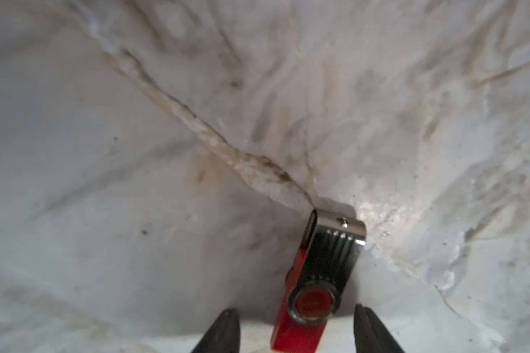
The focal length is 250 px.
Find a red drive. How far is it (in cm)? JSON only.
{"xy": [332, 243], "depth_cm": 7.9}
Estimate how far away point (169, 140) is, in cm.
7.2
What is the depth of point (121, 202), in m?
0.077
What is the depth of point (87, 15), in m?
0.060
